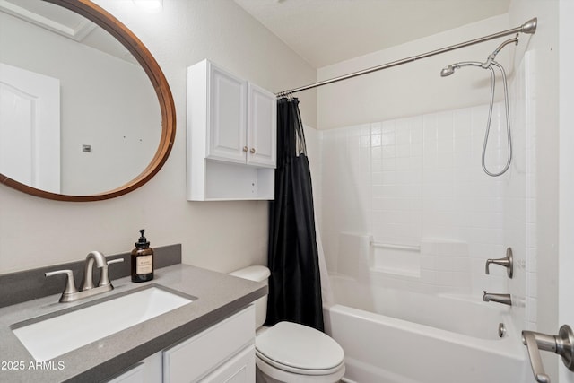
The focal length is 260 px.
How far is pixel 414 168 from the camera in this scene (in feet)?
6.98

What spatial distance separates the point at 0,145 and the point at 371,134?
2.29 metres

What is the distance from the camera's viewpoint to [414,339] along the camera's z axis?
1.42 meters

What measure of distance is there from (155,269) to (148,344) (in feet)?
2.19

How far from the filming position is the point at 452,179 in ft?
6.51

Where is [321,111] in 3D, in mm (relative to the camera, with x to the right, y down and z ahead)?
(360, -832, 2682)

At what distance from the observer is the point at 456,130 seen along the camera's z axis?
197 cm

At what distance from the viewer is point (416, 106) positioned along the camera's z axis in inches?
86.2

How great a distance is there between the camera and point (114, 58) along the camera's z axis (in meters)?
1.11

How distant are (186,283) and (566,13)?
1254 mm

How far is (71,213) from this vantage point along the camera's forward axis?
98 cm

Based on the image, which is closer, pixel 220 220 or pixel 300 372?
pixel 300 372

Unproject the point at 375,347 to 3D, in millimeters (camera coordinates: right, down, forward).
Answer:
(529, 934, 1540)

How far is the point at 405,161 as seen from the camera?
217 cm

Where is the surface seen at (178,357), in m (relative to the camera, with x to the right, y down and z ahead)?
(-0.29, 0.44, 0.69)

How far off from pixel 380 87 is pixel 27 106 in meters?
2.37

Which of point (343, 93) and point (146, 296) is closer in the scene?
point (146, 296)

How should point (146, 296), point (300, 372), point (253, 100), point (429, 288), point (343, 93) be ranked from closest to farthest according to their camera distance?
1. point (146, 296)
2. point (300, 372)
3. point (253, 100)
4. point (429, 288)
5. point (343, 93)

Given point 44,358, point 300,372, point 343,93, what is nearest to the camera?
point 44,358

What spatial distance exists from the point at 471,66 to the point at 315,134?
135 centimetres

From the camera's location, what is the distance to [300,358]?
1265 mm

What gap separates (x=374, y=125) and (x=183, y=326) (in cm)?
217

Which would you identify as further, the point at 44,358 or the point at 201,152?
the point at 201,152
